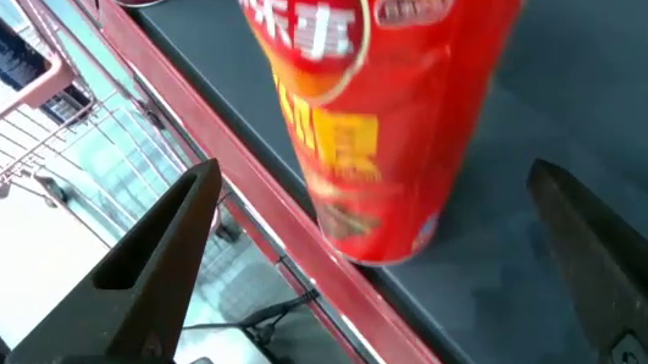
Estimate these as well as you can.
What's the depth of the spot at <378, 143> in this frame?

0.106 metres

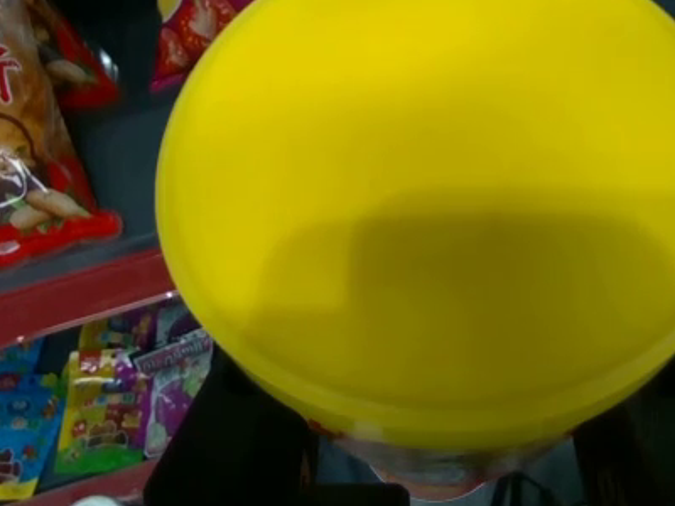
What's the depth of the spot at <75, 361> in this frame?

0.801 metres

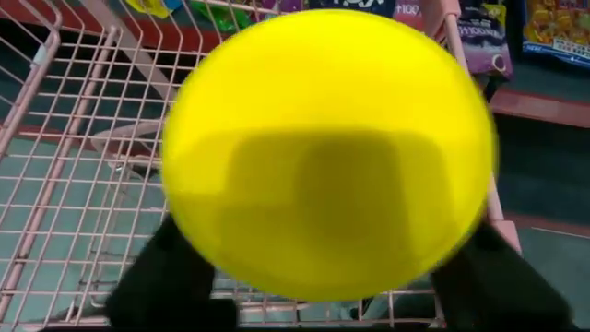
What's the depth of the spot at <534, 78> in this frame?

0.482 metres

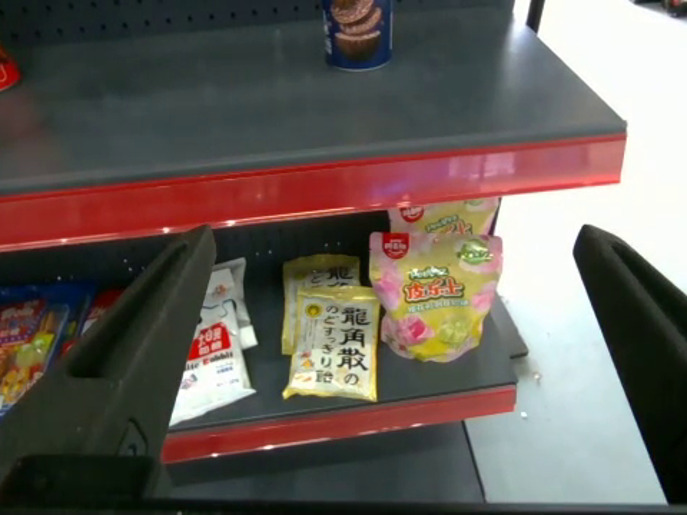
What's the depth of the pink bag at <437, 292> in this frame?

0.629 metres

